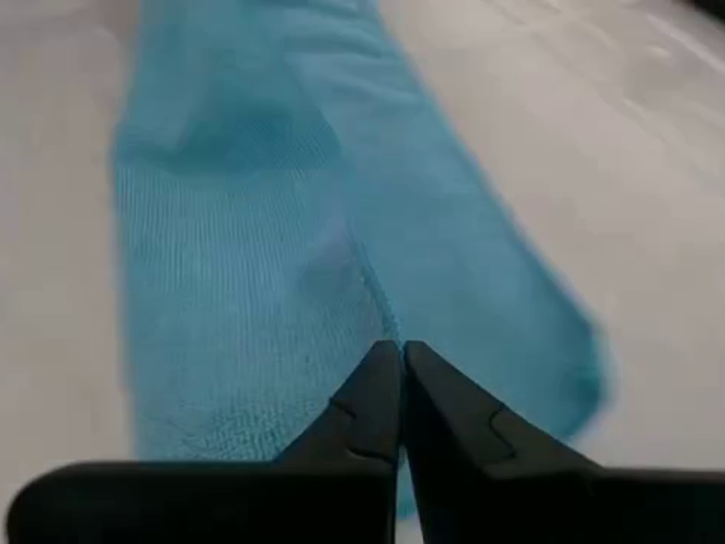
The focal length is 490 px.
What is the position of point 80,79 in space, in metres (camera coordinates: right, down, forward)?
(-0.176, -0.120, 0.302)

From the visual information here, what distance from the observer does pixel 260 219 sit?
0.779 feet

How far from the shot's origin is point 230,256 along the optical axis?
0.739 ft

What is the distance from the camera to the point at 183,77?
0.293m

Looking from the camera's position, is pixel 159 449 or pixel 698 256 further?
pixel 698 256

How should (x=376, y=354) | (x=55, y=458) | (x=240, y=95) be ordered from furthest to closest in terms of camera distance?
(x=240, y=95) → (x=55, y=458) → (x=376, y=354)

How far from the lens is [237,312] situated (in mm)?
209

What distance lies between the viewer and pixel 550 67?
12.81 inches

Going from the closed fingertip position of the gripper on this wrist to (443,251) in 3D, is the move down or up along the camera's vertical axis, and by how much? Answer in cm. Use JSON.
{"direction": "up", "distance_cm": 2.9}

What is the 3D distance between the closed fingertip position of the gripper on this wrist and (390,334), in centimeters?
9.7

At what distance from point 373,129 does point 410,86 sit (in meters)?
0.048

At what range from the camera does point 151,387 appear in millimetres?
190

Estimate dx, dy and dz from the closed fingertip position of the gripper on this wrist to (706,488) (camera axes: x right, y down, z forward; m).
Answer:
(0.015, -0.003, -0.074)

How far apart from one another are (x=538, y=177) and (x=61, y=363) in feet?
0.802

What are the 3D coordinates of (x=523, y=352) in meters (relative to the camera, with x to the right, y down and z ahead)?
(0.067, 0.034, 0.205)

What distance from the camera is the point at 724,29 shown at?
359 millimetres

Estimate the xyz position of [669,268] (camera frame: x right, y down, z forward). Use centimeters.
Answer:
(14.6, -0.2, 23.3)

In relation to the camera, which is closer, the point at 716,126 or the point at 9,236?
the point at 9,236

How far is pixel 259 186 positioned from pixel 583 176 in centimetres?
17.4

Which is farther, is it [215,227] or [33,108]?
[33,108]

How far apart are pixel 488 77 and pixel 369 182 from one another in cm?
12.5

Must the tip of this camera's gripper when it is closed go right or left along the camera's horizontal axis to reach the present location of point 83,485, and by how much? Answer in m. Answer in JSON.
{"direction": "left", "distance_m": 0.030}

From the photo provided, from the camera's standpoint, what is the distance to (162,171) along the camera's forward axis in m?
0.253

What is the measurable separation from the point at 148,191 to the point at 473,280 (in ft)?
0.546

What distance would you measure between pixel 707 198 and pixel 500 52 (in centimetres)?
16.0

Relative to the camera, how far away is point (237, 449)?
0.177m

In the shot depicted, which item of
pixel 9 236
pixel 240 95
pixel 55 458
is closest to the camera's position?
pixel 55 458
